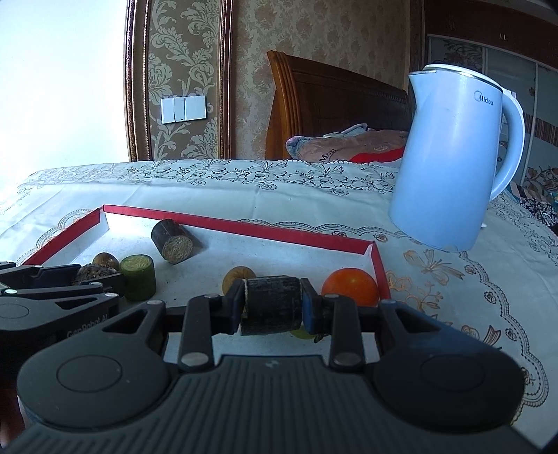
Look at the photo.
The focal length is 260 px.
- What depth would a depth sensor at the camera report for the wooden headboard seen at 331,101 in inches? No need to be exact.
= 49
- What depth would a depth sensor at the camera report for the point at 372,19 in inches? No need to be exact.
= 55
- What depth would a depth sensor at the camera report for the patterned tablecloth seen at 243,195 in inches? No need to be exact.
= 15
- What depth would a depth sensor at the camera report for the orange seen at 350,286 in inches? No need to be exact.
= 7
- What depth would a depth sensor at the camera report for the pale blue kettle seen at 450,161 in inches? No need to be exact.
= 10
